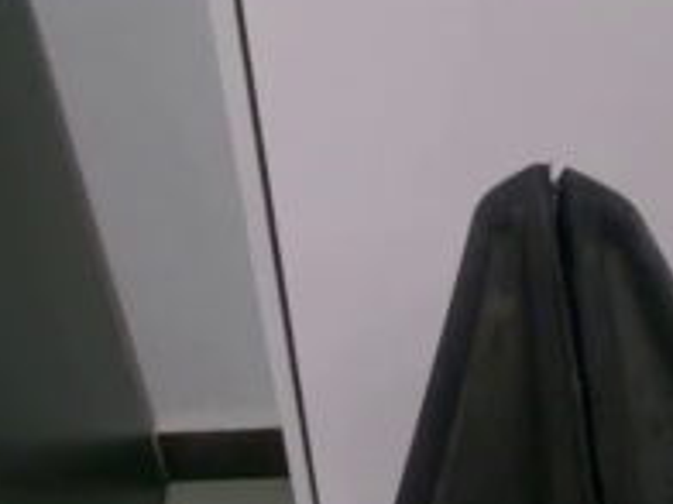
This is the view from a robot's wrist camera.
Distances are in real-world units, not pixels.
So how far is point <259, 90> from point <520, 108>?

about 0.102 m

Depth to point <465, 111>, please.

about 0.442 m

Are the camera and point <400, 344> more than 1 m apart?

no

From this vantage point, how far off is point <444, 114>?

about 0.442 m

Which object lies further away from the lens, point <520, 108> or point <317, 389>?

point <317, 389>

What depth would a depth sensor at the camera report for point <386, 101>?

about 0.439 m

